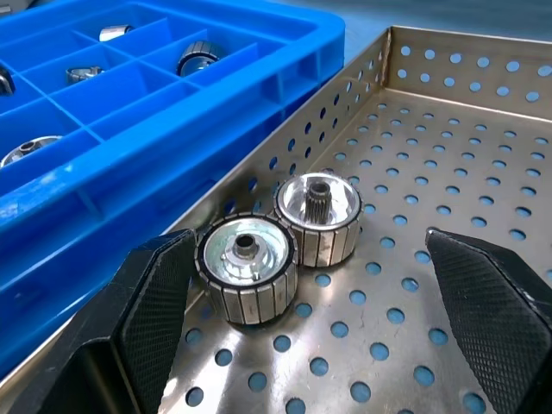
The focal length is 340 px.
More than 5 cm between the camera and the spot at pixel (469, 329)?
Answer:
Yep.
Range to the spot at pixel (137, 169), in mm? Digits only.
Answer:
115
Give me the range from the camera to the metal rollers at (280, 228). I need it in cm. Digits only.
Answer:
11.9
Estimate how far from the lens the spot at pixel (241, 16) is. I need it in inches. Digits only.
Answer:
7.9
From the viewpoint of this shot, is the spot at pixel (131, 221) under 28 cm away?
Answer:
Yep.
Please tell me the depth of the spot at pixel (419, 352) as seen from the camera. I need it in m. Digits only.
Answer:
0.111
